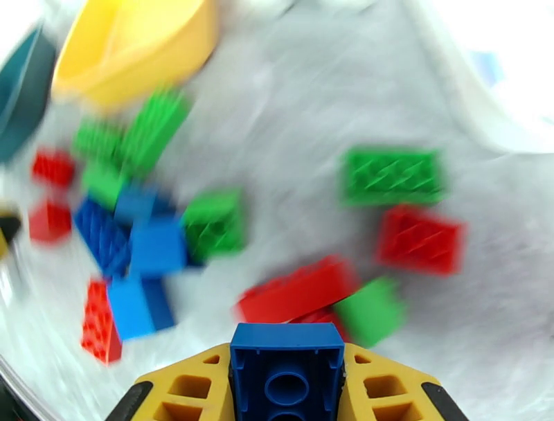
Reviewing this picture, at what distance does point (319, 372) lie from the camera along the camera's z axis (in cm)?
7.1

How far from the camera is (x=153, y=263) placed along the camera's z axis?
163 millimetres

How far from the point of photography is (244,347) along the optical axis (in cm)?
6.6

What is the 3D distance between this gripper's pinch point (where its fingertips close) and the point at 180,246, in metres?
0.101

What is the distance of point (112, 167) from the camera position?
19.6 cm

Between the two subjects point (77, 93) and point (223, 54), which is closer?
point (77, 93)

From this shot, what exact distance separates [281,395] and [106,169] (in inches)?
7.73

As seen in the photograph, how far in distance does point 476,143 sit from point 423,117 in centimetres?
4.8

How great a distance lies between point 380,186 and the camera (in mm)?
167

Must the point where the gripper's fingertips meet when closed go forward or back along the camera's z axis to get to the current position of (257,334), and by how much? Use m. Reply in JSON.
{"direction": "back", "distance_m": 0.016}

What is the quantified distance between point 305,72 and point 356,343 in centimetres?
19.5

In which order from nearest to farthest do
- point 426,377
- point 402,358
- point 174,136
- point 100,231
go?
point 426,377 < point 402,358 < point 100,231 < point 174,136

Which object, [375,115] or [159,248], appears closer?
[159,248]

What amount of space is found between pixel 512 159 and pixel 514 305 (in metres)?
0.114

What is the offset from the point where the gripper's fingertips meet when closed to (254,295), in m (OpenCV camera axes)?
(-0.019, -0.004, 0.065)

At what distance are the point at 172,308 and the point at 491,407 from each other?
0.261 meters

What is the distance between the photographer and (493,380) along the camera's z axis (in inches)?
5.64

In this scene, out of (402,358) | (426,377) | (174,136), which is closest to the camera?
(426,377)

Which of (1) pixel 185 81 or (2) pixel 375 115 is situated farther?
(1) pixel 185 81

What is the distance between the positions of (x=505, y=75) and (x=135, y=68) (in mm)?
324

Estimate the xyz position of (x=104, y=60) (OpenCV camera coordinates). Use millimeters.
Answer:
(-207, -175, 250)

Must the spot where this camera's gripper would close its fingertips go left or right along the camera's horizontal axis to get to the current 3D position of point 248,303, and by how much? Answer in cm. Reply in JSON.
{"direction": "left", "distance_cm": 2.1}

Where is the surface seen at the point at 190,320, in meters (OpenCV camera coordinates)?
(-0.064, 0.074, 0.184)

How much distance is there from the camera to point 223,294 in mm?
185

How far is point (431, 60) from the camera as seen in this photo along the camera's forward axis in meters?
0.201

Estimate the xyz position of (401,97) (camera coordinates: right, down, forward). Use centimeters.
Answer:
(9.0, -8.8, 19.7)

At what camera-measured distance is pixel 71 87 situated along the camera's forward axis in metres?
0.165
